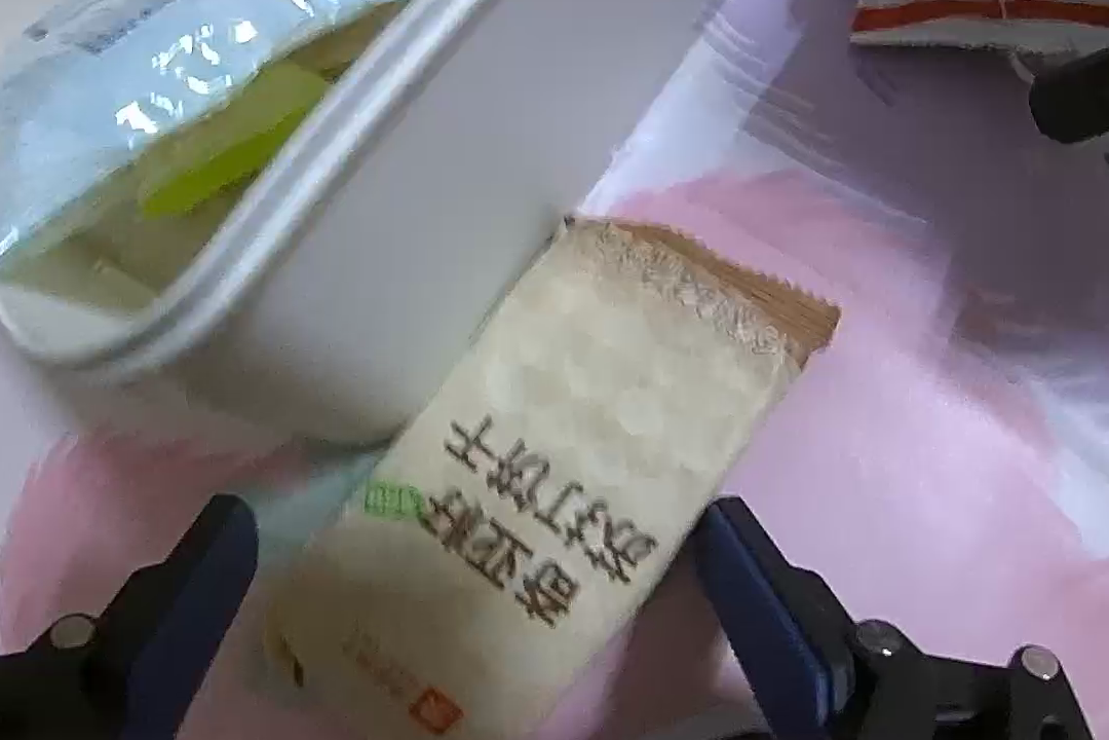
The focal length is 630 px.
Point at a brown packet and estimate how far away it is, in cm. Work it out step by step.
Location: (543, 491)
Edges: (436, 395), (664, 572)
Size in pixels = √((664 - 436)² + (572 - 395)²) = 289 px
Actual size ≈ 5.6 cm
Distance = focal length · actual size / size in pixels = 630 · 5.6 / 289 = 12.2 cm
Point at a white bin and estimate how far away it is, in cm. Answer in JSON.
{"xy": [360, 264], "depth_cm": 7.9}
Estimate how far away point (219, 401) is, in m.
0.077
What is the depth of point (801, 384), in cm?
12.1
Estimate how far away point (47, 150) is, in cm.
7.6
